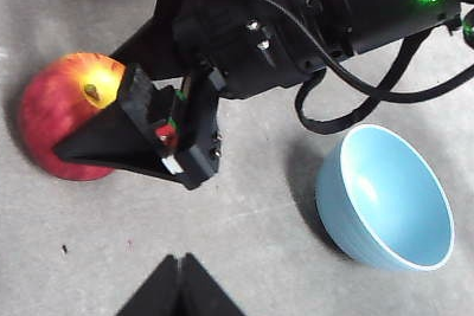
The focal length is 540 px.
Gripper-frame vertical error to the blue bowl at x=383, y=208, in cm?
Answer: down: 15.5 cm
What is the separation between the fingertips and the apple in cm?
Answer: about 19.7 cm
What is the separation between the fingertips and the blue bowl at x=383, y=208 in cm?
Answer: about 39.9 cm
